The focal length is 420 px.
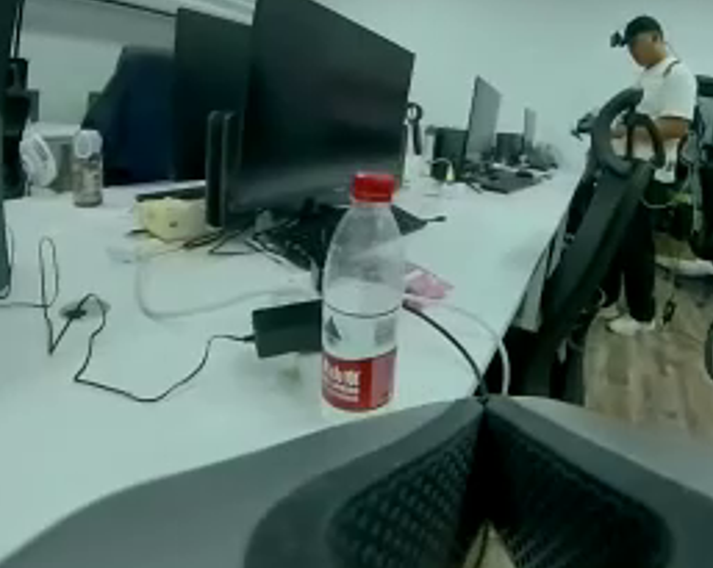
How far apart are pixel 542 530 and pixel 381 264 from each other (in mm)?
250

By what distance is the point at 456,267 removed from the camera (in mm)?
807

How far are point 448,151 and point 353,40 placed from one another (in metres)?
1.025

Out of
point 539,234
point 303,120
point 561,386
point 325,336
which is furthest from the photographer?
point 539,234

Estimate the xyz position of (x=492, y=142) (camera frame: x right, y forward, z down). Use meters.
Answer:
(0.675, 1.964, -0.717)

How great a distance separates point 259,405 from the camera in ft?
1.360

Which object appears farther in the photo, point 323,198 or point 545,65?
point 545,65

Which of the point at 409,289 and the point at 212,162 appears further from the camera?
the point at 212,162

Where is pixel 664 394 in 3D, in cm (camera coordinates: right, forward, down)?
(129.8, 152.2, 55.0)

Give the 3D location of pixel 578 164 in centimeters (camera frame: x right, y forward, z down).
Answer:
(187.4, 312.6, -99.4)

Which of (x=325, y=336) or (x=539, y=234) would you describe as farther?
(x=539, y=234)

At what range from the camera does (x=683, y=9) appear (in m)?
2.284

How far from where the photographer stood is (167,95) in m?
1.299

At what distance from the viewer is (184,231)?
0.837 metres

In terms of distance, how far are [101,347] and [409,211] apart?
89.8 cm

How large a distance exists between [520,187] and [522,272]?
49.62 inches

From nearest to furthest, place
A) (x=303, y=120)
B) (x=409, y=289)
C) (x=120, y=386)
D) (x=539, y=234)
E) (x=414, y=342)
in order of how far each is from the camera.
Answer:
(x=120, y=386) → (x=414, y=342) → (x=409, y=289) → (x=303, y=120) → (x=539, y=234)

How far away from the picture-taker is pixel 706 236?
2315 millimetres

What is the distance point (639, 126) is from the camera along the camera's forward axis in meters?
0.684

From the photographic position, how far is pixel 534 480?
0.080 metres

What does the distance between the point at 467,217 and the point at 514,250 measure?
0.314 meters

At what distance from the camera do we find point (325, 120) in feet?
2.607

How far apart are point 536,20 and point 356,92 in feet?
10.300
